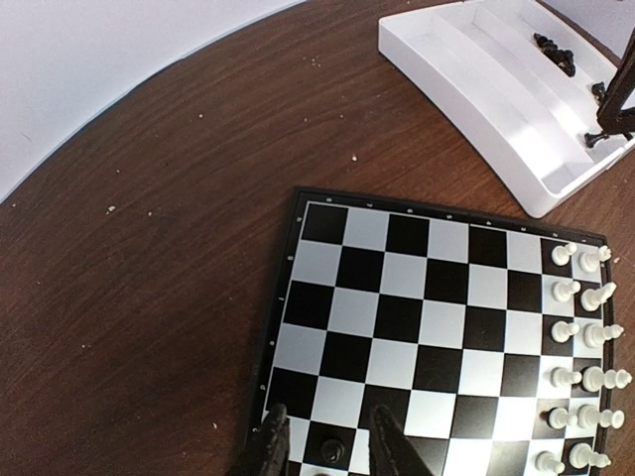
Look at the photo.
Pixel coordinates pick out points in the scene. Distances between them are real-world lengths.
### How far is the spot at [104, 200] located from the spot at [259, 77]?
About 22.1 centimeters.

### Estimate the distance between the camera and the spot at [435, 323].
About 21.9 centimeters.

### Say the depth of the spot at [259, 77].
About 34.5 centimeters.

### The spot at [451, 330]: less than 50 centimeters from camera?
Yes.

### i need the depth for the spot at [307, 169]
About 29.2 centimeters.

### how much further back is the spot at [104, 200] compared to the spot at [346, 223]
About 5.2 centimeters.

